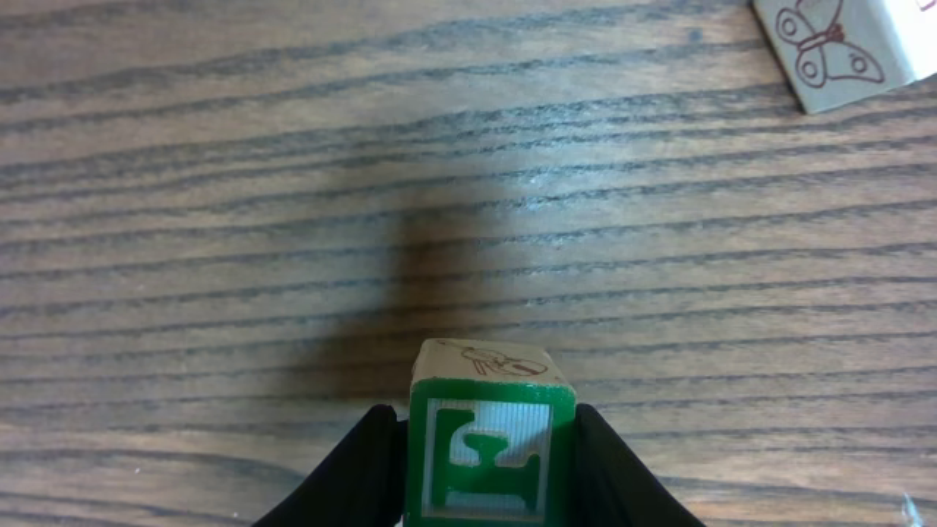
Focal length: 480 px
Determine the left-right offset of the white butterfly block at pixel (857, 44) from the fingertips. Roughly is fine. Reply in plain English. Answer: The left-right offset of the white butterfly block at pixel (857, 44) with respect to the end effector is 8 centimetres to the right.
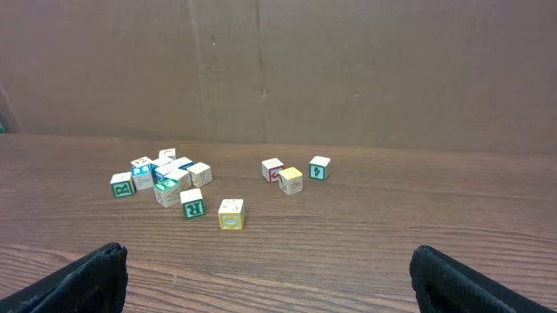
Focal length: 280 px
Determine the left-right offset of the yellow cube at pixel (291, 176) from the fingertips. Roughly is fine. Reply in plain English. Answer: The left-right offset of the yellow cube at pixel (291, 176) with respect to the end effector is 2 centimetres to the right.
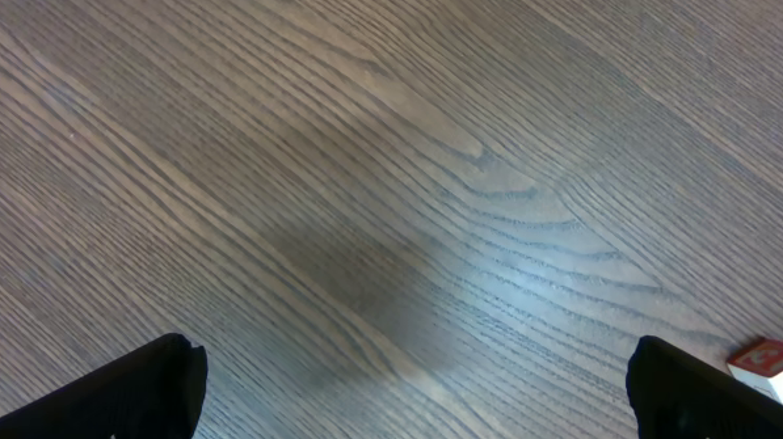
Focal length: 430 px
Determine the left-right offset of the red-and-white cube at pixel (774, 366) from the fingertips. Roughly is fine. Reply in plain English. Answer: The left-right offset of the red-and-white cube at pixel (774, 366) with respect to the end effector is 20 centimetres to the right.
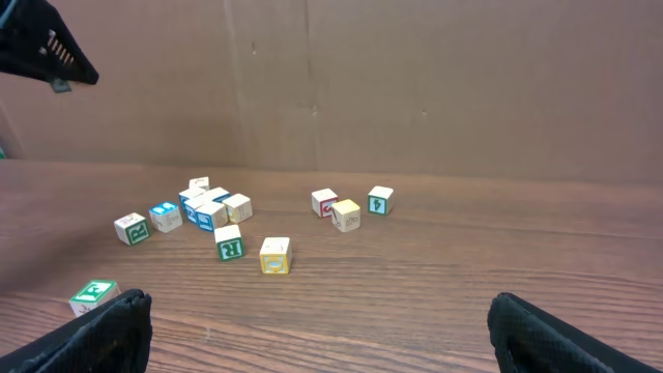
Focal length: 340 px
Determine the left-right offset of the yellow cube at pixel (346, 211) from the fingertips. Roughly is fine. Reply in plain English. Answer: The left-right offset of the yellow cube at pixel (346, 211) with respect to the end effector is 2 centimetres to the right.
